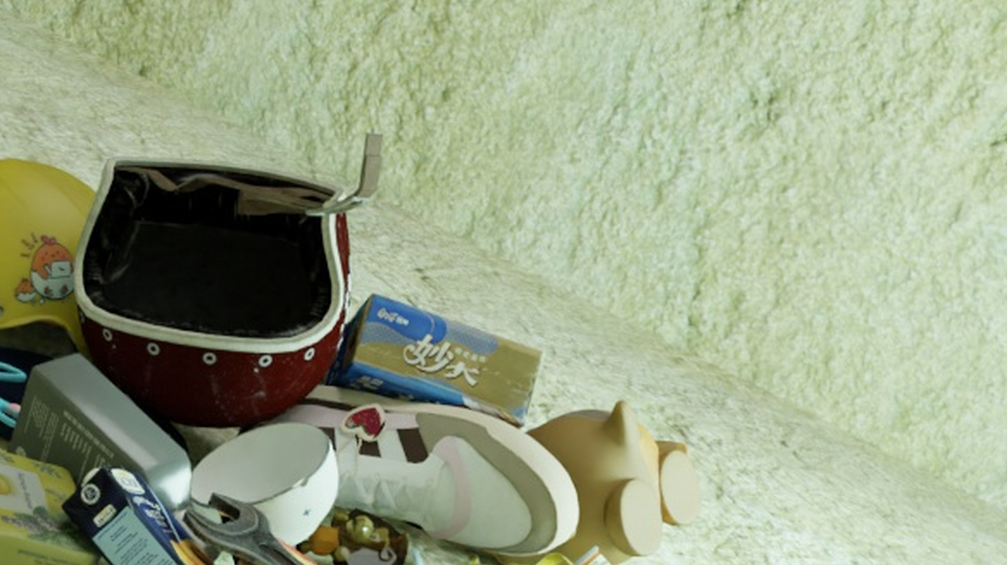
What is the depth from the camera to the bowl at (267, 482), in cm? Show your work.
Edges: (190, 483), (339, 483)
Real span across the line of sight: about 11.2 cm
Span in pixels = 339 - 190 = 149 px
Focal length: about 1580 px
Distance from the camera = focal length * real span / span in pixels = 1580 * 11.2 / 149 = 118.8 cm
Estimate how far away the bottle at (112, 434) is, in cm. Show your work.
Edges: (24, 390), (190, 481)
Real span across the line of sight: about 13.0 cm
Span in pixels = sqrt((190 - 24)^2 + (481 - 390)^2) = 189 px
Distance from the camera = focal length * real span / span in pixels = 1580 * 13.0 / 189 = 108.7 cm
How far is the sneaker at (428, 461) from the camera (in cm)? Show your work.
Edges: (276, 420), (579, 508)
Real span across the line of sight: about 25.2 cm
Span in pixels = sqrt((579 - 276)^2 + (508 - 420)^2) = 316 px
Distance from the camera = focal length * real span / span in pixels = 1580 * 25.2 / 316 = 126.0 cm
